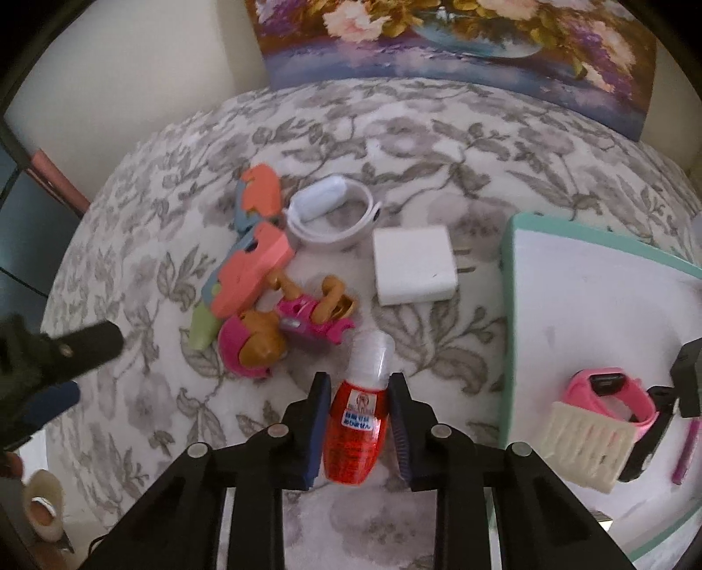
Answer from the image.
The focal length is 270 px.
[INFO] breadth of the white charger at pixel (415, 262): 42 millimetres.
[INFO] closer one (the white charger at pixel (415, 262), the red bottle at pixel (356, 426)): The red bottle.
